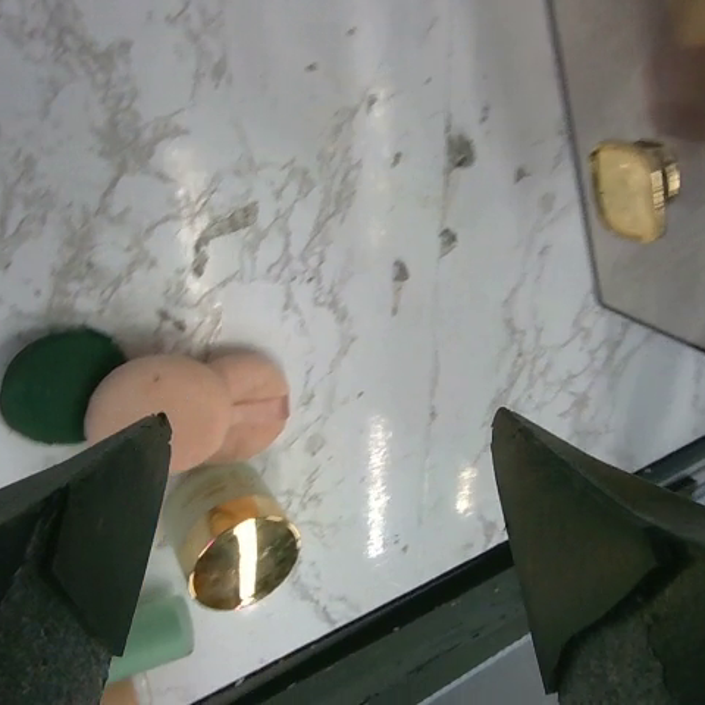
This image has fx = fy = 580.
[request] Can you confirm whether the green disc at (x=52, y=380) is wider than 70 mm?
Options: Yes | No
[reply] No
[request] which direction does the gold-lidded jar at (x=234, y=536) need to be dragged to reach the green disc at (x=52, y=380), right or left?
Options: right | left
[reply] left
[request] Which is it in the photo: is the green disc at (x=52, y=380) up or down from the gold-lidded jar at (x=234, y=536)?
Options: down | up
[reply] up
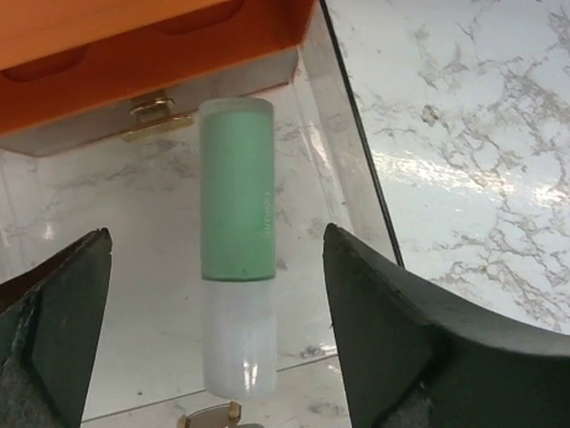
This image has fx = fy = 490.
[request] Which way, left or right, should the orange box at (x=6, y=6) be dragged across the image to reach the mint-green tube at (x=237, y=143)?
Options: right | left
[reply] right
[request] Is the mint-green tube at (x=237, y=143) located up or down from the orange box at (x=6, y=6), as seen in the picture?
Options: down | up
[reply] down
